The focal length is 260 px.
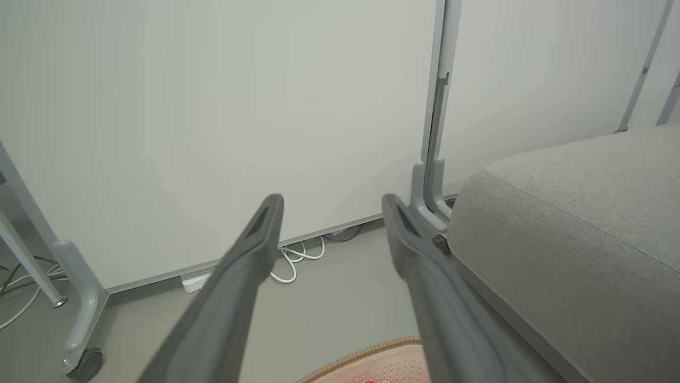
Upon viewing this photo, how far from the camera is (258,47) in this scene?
1.814ft

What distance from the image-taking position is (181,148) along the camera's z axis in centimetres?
58.2

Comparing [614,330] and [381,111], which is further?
[381,111]

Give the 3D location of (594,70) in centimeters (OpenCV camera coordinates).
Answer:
(98.2, -43.6, 97.3)

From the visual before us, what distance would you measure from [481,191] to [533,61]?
607 millimetres

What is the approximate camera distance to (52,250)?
0.56m

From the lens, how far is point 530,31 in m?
0.79

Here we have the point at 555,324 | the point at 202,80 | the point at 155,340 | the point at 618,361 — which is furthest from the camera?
the point at 155,340

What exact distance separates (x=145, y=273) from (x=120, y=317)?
0.451 feet

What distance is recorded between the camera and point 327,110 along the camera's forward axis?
668 mm

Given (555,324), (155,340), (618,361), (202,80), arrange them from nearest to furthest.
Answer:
(618,361) < (555,324) < (202,80) < (155,340)

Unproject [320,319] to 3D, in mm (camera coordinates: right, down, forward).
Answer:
(-52, 339, 641)

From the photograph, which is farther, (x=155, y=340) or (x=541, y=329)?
(x=155, y=340)

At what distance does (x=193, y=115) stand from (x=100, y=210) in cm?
30.8

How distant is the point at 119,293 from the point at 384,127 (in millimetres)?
913

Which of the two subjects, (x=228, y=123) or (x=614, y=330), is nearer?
(x=614, y=330)

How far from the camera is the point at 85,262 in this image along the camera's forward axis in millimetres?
607

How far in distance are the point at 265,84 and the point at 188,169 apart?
26.8 centimetres

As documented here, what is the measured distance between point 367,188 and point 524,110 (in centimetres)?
64.4

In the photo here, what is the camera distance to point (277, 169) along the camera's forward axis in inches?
26.98

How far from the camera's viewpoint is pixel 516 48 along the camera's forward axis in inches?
31.32

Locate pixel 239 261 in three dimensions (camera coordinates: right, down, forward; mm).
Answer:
(-28, 22, 73)

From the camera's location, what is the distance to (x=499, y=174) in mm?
542
